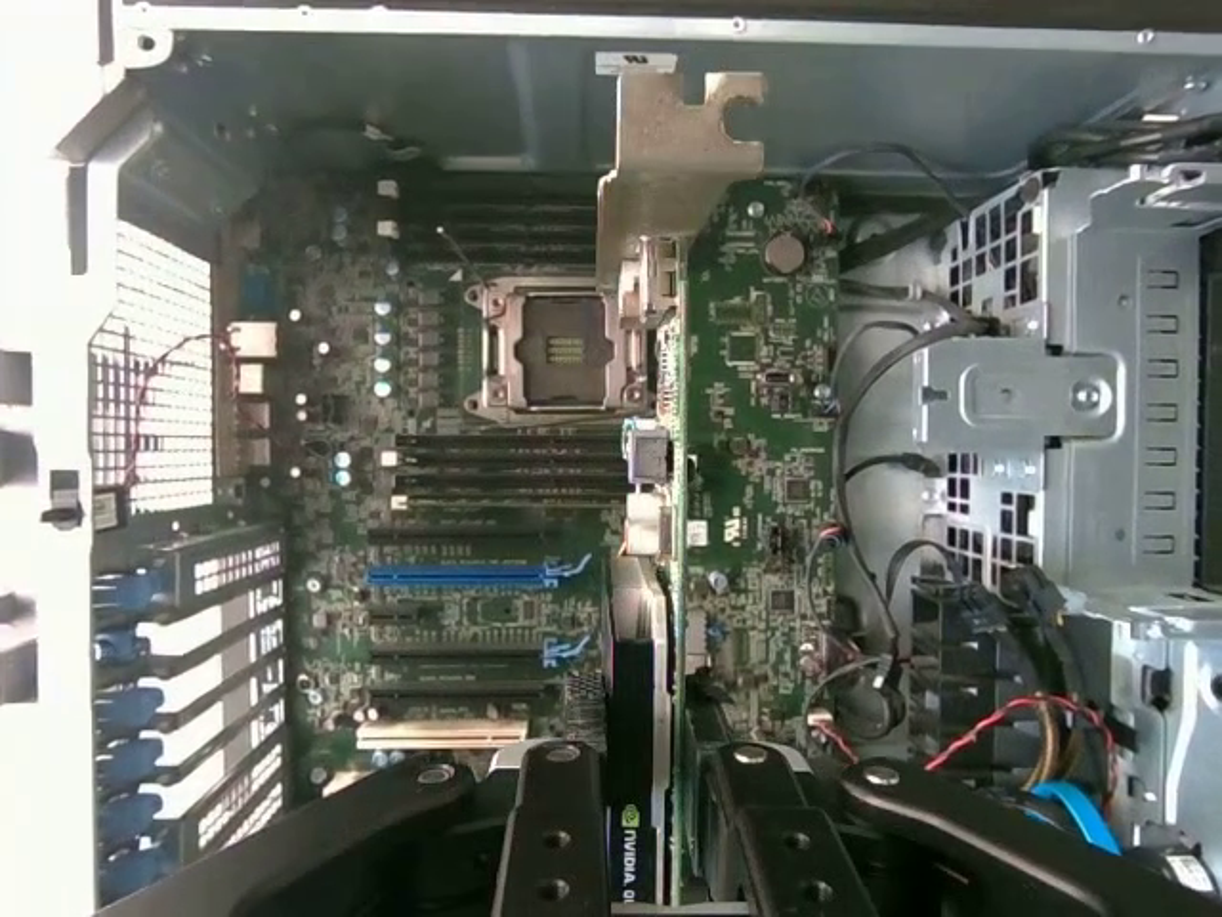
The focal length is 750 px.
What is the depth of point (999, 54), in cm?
25.6
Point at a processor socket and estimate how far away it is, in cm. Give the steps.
Position in the image: (562, 358)
Opposite edges: (484, 350), (644, 350)
Size in pixels = 644 - 484 = 160 px
True size: about 8.2 cm
Distance = focal length * true size / size in pixels = 750 * 8.2 / 160 = 38.4 cm
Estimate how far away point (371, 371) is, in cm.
38.6
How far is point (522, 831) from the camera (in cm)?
8.4
